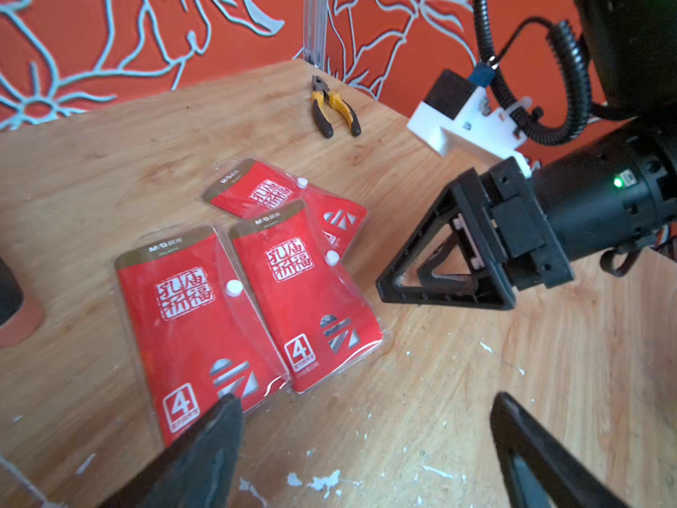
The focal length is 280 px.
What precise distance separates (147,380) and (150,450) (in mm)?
41

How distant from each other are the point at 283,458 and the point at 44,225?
0.280 m

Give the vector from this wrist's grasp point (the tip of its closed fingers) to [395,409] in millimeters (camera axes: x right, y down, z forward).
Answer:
(34, 60, 115)

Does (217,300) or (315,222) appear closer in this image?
(217,300)

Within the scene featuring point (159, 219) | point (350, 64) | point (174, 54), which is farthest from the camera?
point (350, 64)

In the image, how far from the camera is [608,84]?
4.92 inches

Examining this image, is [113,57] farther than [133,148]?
Yes

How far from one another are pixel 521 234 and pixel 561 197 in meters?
0.028

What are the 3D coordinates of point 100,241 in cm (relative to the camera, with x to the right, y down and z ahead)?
(-20.8, -1.1, 27.2)

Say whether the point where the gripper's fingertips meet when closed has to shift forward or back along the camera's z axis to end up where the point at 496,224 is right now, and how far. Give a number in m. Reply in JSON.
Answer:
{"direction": "forward", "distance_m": 0.046}

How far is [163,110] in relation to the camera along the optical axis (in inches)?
15.90

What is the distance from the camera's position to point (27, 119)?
0.367 metres

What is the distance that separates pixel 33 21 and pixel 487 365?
565 mm

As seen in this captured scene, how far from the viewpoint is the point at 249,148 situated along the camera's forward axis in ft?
1.247

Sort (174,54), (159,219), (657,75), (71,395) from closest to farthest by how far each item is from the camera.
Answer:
1. (657,75)
2. (71,395)
3. (159,219)
4. (174,54)

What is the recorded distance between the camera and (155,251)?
0.860ft

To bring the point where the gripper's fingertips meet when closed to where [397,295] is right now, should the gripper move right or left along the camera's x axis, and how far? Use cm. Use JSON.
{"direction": "right", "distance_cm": 3.2}

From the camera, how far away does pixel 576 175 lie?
5.25 inches

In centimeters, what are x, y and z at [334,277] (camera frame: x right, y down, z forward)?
(-0.2, 2.0, 26.4)

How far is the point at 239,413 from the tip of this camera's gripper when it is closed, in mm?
45

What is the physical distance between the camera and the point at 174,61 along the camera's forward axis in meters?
0.445

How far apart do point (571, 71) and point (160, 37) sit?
0.508 metres

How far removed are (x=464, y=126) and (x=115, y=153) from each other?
14.63 inches

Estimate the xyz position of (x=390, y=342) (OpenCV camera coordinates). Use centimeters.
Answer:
(4.6, 7.0, 24.2)

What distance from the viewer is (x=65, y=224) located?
11.01 inches

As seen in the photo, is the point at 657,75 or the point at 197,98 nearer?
the point at 657,75

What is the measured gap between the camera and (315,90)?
469 millimetres
